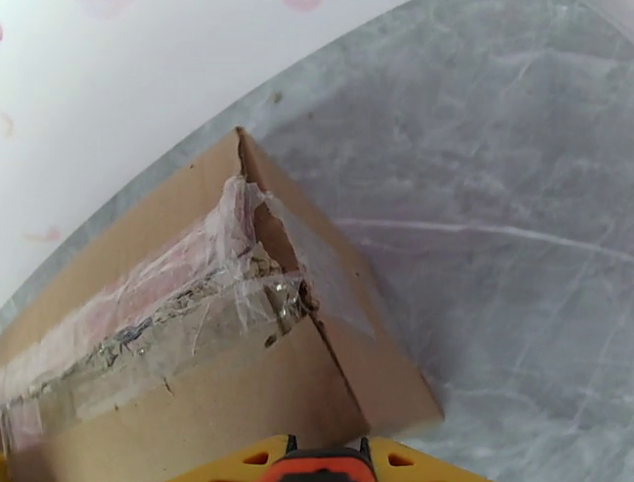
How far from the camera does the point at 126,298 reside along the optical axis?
16.2cm

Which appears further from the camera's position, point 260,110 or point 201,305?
point 260,110

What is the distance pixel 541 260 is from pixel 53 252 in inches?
24.76

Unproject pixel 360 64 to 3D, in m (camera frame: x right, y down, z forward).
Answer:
(0.043, -0.179, 0.392)

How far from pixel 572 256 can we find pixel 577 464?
139mm

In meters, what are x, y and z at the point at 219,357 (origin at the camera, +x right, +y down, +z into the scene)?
(-0.032, 0.038, 0.131)

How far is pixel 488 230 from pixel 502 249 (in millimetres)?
17

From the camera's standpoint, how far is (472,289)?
26.2 cm

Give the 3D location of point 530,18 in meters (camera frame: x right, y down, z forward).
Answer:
(0.213, -0.225, 0.325)

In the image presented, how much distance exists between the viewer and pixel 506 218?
0.269 meters

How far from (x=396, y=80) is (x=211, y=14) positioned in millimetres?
198

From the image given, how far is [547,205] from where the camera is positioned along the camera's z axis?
25.9 cm

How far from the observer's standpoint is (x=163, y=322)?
0.477 ft

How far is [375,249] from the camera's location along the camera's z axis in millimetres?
306

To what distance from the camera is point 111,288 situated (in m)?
0.172

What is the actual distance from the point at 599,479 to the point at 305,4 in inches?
19.05

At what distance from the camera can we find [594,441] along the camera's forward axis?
18.4 centimetres

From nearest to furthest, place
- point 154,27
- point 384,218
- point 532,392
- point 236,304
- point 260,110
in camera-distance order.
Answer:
point 236,304
point 532,392
point 384,218
point 154,27
point 260,110

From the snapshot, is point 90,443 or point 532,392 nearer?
point 90,443

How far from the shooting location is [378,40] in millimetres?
396

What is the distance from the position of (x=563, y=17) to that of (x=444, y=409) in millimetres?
379

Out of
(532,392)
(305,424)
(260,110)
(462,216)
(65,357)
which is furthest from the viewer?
(260,110)

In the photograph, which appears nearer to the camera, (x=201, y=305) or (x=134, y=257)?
(x=201, y=305)
